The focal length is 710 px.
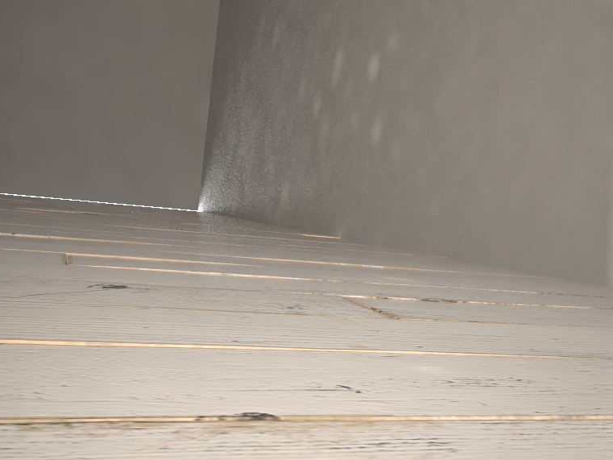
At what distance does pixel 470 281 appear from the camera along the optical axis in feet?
4.05

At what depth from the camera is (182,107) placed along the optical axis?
18.0 ft

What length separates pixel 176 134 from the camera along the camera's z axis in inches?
216

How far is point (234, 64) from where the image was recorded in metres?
4.78

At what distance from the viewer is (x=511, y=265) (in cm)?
171

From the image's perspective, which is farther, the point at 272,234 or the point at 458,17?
the point at 272,234

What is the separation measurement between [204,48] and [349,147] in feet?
10.4

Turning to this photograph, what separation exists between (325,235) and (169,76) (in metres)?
3.19

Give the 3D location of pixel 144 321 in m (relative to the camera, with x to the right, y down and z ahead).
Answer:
(-0.13, 0.07, 0.56)

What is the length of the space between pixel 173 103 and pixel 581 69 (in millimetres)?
4325

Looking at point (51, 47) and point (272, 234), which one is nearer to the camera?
point (272, 234)

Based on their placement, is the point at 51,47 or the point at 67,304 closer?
the point at 67,304

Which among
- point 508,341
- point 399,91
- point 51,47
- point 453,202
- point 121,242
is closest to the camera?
point 508,341

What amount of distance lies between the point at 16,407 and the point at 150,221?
2.26 meters

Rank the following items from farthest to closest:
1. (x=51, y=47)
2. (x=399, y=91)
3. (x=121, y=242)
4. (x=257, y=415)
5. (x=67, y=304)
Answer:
(x=51, y=47) → (x=399, y=91) → (x=121, y=242) → (x=67, y=304) → (x=257, y=415)

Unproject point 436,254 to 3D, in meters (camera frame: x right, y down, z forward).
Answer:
(0.37, 0.07, 2.04)

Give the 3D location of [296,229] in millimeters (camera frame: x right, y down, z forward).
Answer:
(-44, -5, 3242)

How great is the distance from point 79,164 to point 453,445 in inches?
208

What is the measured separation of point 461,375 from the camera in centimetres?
48

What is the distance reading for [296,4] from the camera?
3526 millimetres

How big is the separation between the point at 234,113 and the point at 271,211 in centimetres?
124

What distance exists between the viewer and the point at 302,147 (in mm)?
3259

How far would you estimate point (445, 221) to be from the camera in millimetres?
2009
